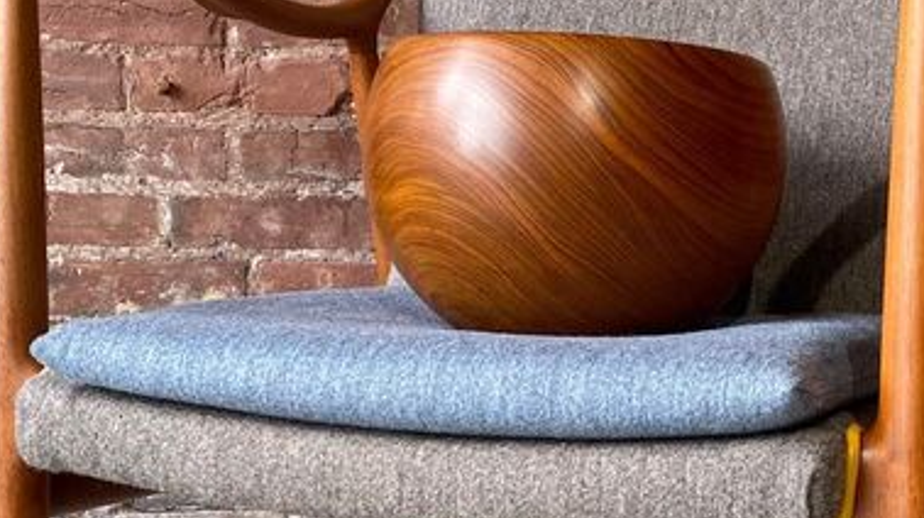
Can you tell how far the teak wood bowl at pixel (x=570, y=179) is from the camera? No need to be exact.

43 inches, roughly.

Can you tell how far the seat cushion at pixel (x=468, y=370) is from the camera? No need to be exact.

40 inches, roughly.

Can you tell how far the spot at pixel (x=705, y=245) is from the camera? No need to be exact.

45 inches, roughly.

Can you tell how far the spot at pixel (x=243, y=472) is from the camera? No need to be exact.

41 inches, roughly.

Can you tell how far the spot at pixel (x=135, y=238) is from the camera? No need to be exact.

75 inches, roughly.

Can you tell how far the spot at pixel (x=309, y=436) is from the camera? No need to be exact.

41 inches, roughly.

